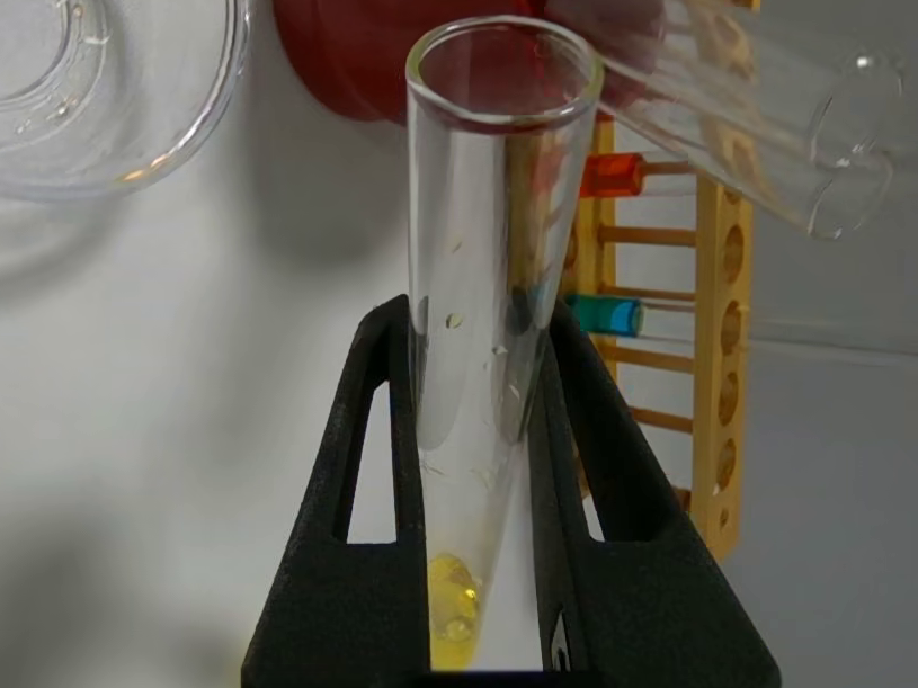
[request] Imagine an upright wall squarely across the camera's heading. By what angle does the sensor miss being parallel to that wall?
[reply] 37°
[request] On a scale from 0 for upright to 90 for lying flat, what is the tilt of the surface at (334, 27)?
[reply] 4°
